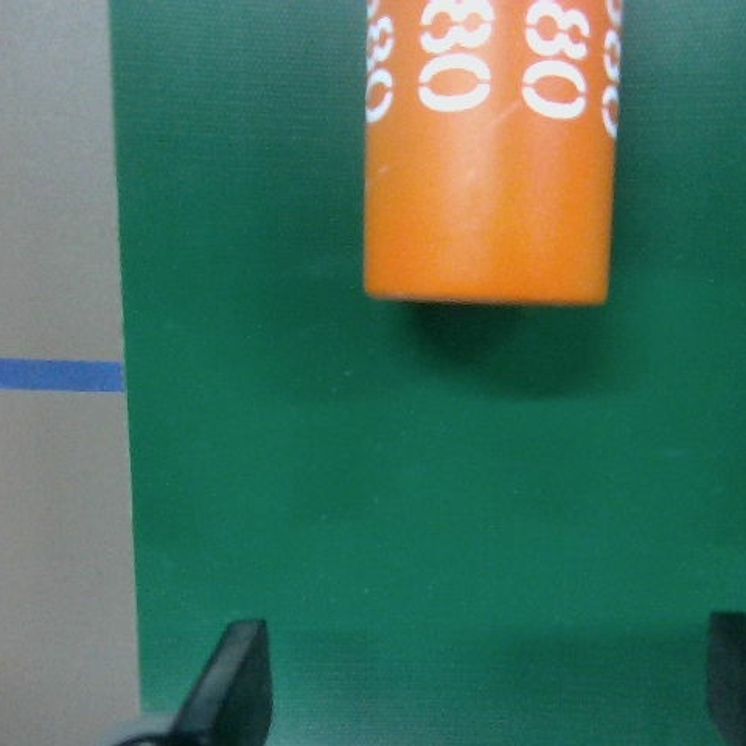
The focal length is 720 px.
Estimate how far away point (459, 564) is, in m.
0.168
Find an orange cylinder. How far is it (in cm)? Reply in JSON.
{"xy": [491, 94], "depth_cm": 12.3}
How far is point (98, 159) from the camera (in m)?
0.225
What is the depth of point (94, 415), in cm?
23.5
